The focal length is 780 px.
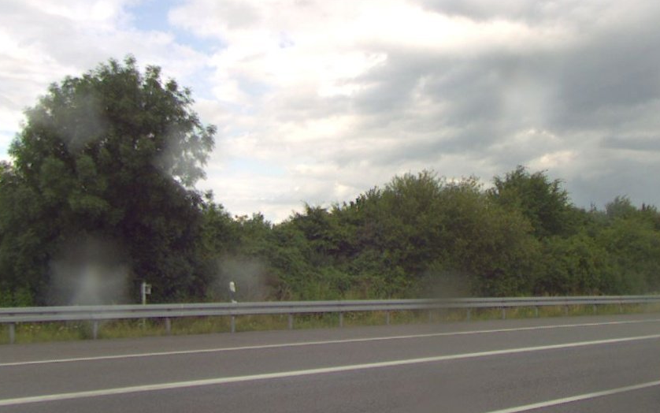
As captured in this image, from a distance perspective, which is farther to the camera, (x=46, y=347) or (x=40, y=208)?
(x=40, y=208)

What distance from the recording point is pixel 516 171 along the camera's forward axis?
5832 centimetres

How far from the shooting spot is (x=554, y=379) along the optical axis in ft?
36.5

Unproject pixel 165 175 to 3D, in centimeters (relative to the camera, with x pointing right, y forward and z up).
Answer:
(-550, 2597, 100)

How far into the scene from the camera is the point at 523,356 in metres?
14.1

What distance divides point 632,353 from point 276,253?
24300 millimetres

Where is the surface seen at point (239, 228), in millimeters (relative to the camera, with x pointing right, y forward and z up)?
(-5404, 46213, -1302)

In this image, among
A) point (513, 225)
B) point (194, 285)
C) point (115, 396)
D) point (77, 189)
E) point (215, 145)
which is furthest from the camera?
point (513, 225)

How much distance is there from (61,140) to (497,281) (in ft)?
86.8

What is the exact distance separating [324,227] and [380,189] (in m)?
6.51

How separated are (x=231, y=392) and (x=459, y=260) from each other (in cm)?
3307

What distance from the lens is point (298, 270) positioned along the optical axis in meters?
37.4

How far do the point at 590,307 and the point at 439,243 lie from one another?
1102cm

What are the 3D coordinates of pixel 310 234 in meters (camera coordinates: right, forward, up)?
(-1.12, 43.59, -1.53)

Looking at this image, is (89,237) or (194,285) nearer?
(89,237)

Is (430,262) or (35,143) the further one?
(430,262)

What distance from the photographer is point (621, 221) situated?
64617 mm

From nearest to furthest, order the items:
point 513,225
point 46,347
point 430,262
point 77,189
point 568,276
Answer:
point 46,347
point 77,189
point 430,262
point 513,225
point 568,276

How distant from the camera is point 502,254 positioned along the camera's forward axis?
44.3 m

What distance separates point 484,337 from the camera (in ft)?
58.9

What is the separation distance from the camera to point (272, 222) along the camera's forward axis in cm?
4678

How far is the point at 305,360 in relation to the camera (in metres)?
12.8

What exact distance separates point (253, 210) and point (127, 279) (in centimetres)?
1819
